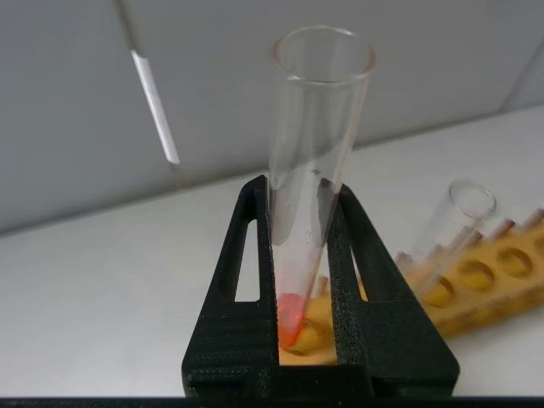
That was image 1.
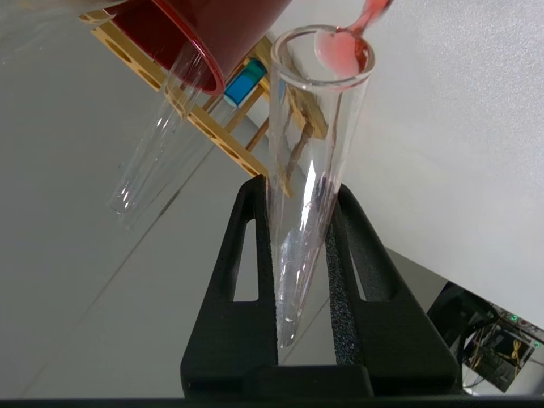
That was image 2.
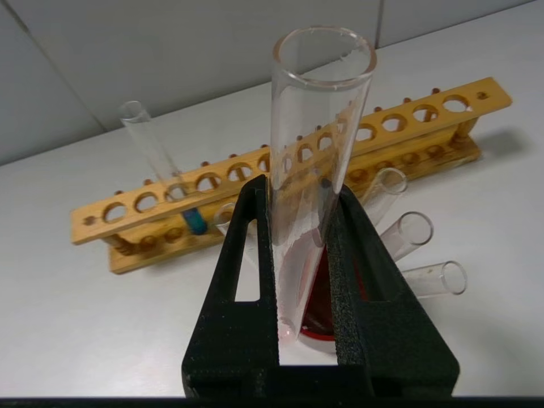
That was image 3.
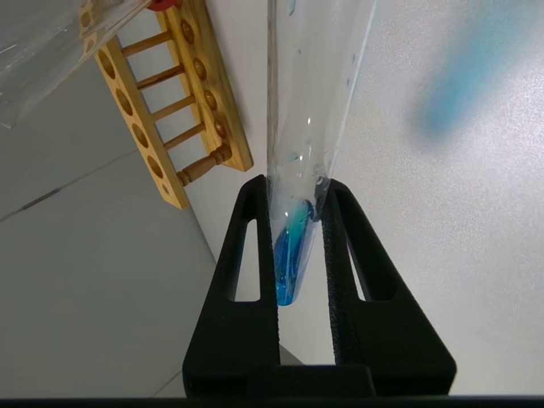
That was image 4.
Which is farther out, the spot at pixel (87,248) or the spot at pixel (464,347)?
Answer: the spot at pixel (87,248)
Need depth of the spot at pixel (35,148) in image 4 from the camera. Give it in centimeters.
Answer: 43.9cm
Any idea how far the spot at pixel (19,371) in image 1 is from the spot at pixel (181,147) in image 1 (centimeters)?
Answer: 23.8cm
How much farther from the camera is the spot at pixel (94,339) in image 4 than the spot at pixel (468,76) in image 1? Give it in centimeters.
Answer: 15.4cm
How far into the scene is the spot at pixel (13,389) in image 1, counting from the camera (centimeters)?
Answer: 28.4cm
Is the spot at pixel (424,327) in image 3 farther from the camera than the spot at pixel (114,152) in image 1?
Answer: no
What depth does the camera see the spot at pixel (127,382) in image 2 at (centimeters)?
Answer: 59.9cm
